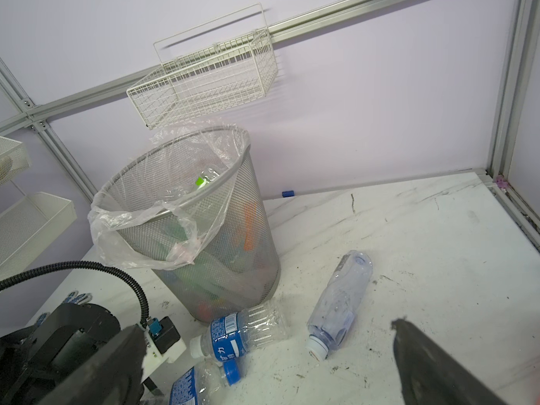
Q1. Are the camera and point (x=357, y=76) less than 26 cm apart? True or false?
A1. false

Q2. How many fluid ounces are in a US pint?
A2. 16 fluid ounces

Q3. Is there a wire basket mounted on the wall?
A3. Yes, a white wire basket hangs from the metal rail on the wall.

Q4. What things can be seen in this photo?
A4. A mesh trash can with a plastic liner, plastic bottles, a wire basket, white trays, a black cable, metal rails and a marbled white surface.

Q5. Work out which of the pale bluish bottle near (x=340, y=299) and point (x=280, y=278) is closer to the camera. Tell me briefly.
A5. The pale bluish bottle near (x=340, y=299), it seems.

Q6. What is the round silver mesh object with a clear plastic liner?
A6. It is a wastebasket.

